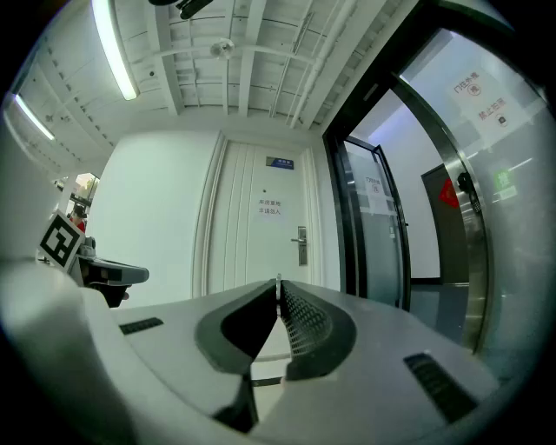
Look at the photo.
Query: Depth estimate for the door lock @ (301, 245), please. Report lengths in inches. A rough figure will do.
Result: 44 in.
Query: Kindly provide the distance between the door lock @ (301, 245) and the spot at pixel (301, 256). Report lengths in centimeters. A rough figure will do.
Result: 10 cm.
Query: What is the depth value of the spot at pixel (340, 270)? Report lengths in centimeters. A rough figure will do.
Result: 111 cm.
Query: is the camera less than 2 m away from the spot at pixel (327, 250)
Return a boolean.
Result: True
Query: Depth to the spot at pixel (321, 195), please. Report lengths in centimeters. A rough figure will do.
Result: 126 cm.
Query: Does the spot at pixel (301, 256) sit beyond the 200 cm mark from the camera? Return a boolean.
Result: False
